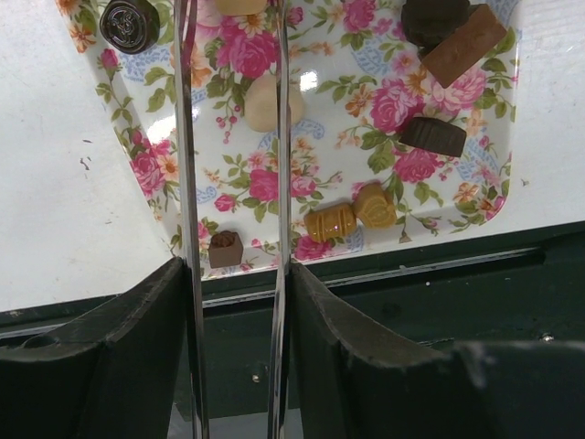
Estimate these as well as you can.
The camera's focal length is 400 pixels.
Based on the photo, which is closer to the gripper's fingertips: the brown cube at column 225, row 251 or the floral tray at column 359, row 75?

The brown cube.

Which side of the image would the brown cube at column 225, row 251 move toward on its way to the chocolate at column 429, row 134, the left or the right?

Right.

If the gripper were moved 6in forward, would its fingertips pass beyond the chocolate at column 429, row 134? Write 1 for yes and 0 for no.

1

On the screen, to get to the brown cube at column 225, row 251, which vertical direction does the chocolate at column 429, row 134 need to take?

Down.

